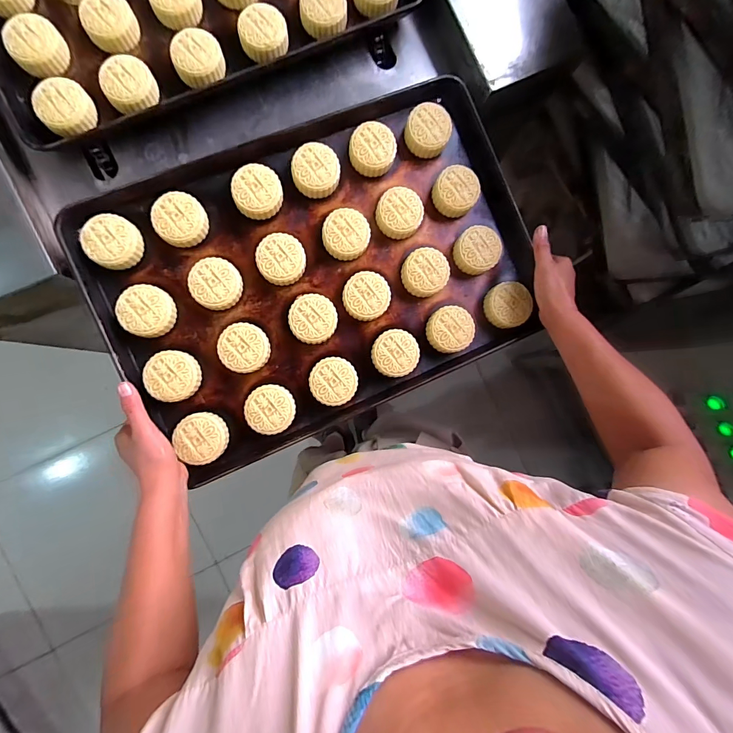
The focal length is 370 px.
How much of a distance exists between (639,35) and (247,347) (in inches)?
31.00

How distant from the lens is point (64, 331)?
606 millimetres

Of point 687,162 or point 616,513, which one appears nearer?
point 616,513

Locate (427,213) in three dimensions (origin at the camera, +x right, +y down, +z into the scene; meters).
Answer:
(0.092, -0.232, 0.553)

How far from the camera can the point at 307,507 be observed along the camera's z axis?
0.33 m

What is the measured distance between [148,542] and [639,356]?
104.3 centimetres

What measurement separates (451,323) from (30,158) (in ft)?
2.14

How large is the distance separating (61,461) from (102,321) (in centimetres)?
130.8

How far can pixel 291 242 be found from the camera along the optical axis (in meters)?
0.50

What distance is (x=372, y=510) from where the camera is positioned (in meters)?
0.33

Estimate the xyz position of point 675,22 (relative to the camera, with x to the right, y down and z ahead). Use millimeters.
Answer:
(436, -485, 515)

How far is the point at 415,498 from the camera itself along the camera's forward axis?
12.51 inches

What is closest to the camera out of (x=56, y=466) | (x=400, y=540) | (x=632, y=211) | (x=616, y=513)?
(x=616, y=513)

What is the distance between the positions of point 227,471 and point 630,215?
0.88 m

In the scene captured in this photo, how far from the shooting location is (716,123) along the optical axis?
55.6 centimetres

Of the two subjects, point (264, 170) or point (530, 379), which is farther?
point (530, 379)

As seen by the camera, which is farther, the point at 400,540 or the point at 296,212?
the point at 296,212

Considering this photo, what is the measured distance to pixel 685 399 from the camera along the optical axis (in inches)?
32.45

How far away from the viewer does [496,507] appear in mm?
274

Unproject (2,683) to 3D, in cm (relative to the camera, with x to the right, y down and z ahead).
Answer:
(-126.6, 110.3, 127.1)

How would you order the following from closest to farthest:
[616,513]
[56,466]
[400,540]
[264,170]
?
[616,513] → [400,540] → [264,170] → [56,466]

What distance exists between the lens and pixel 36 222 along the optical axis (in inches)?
18.76

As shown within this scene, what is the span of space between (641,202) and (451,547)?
0.81m
